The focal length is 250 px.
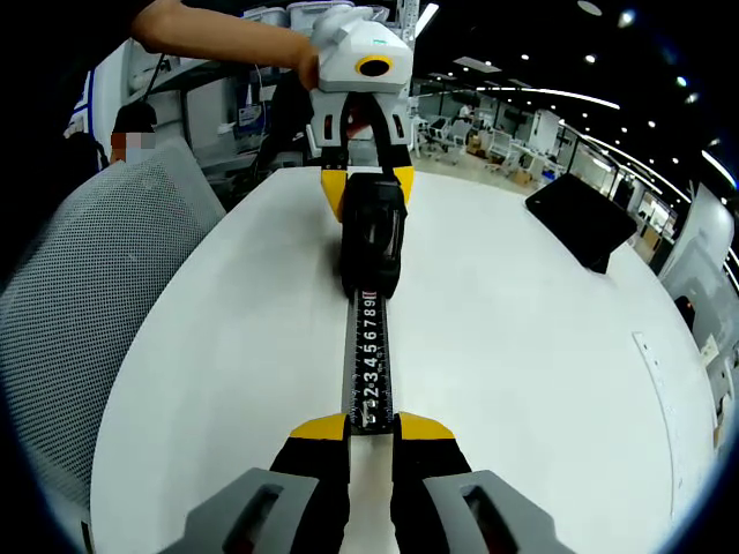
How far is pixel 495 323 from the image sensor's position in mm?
191

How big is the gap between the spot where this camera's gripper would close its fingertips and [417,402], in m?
0.029

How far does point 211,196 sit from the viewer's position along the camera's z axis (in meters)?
0.290

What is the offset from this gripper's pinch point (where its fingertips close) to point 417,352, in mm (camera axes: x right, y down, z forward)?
(28, -20, 42)

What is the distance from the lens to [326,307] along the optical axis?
0.191m

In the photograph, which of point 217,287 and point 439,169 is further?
point 439,169

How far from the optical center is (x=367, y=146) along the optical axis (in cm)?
89.1

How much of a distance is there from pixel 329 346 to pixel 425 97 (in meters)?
5.573

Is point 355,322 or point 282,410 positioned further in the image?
point 355,322

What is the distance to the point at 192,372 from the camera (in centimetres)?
13.3

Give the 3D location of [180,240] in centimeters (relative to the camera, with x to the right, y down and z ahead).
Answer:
(-24.8, -6.8, 24.0)

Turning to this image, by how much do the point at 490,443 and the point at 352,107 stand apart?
304mm

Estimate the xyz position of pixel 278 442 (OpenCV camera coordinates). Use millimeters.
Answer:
(-53, 85, 113)

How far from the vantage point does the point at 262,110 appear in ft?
5.345

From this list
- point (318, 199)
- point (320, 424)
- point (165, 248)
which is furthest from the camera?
point (318, 199)

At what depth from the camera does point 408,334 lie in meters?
0.178

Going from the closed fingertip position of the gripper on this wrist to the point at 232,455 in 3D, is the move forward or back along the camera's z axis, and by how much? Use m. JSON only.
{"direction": "back", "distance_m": 0.024}

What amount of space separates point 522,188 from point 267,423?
4.088 m

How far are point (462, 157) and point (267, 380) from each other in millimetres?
4680

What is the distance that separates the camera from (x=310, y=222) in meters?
0.290

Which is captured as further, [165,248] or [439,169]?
[439,169]

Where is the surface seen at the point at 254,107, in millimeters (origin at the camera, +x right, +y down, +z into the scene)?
(-1109, -1749, 1608)

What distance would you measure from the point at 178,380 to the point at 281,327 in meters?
0.092

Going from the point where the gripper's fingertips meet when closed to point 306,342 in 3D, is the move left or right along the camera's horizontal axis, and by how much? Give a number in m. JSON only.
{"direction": "left", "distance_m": 0.050}

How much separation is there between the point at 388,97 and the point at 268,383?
257 mm

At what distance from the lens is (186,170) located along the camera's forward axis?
23.7 cm

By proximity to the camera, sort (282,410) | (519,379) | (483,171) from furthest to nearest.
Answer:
(483,171)
(519,379)
(282,410)
